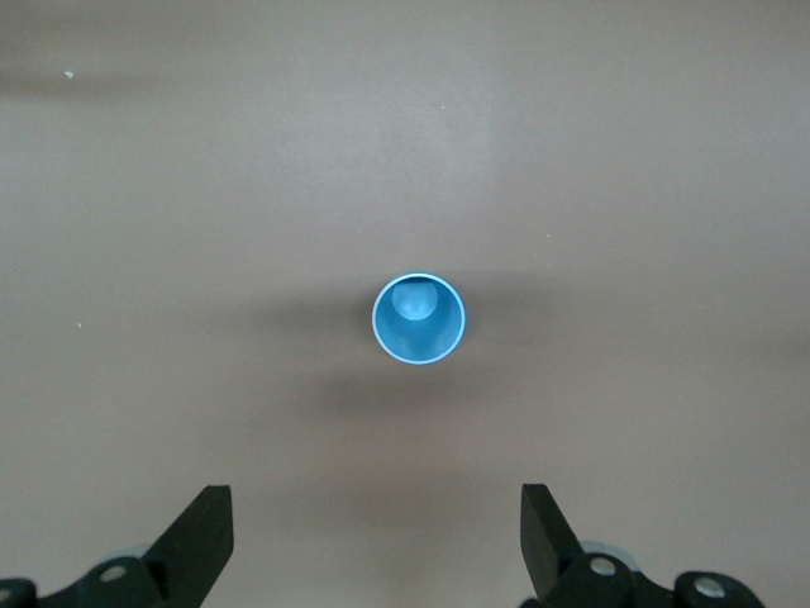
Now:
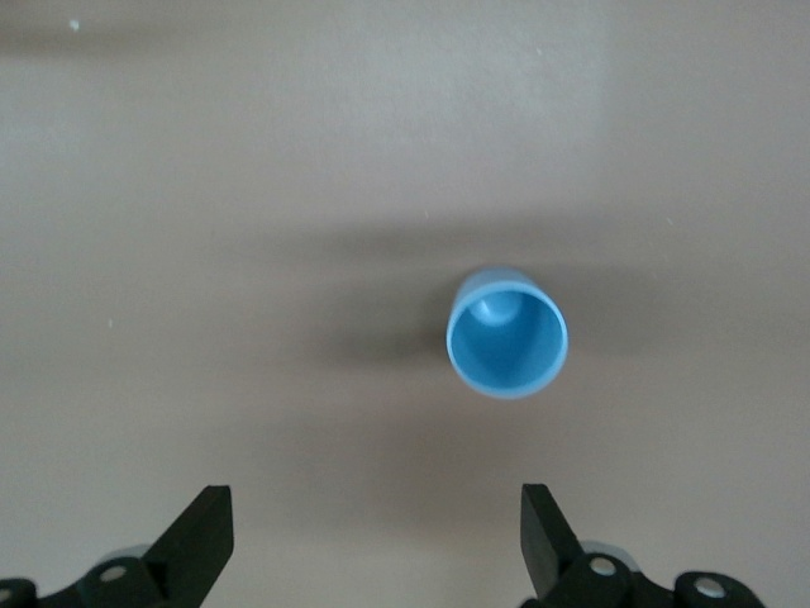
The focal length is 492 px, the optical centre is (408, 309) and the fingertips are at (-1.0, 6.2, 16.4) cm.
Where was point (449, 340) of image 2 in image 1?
[374, 318]
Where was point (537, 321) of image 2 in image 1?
[448, 310]
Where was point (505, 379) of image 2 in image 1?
[422, 352]
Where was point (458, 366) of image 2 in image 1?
[382, 342]
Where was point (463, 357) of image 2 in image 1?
[388, 338]
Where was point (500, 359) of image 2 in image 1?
[419, 339]
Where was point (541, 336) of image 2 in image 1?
[449, 318]
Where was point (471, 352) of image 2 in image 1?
[395, 336]
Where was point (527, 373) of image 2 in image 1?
[438, 346]
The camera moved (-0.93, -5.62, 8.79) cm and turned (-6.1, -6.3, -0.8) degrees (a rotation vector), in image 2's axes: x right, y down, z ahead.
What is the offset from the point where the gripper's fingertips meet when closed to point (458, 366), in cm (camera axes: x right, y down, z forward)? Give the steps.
Match in image 1: (382, 342)
Lens distortion: small
With the camera's turn undone = (382, 342) rotated by (6.1, 6.3, 0.8) degrees = (436, 290)
Parallax in y = 290 - 366 = -76 px
Pixels from centre = 290 - 309 = -19 px
Depth = (focal length * move down - pixels from centre * move ahead) / parallax = (492 * (-5.62) - (-19) * 8.79) / (-76) = (-2765.04 - (-167.01)) / (-76) = -2598.03 / (-76) = 34.2 cm
Right of the camera = (x - centre x) * depth / focal length = (458 - 408) * 34.2 / 492 = 3.5 cm
Down from the camera = (y - centre y) * depth / focal length = (366 - 309) * 34.2 / 492 = 4.0 cm
From the fingertips = (right, down, depth) - fingertips = (3.5, 4.0, 34.2) - (-1.0, 6.2, 16.4) = (4.5, -2.2, 17.8) cm
Would closing now pinch that exact spot? no
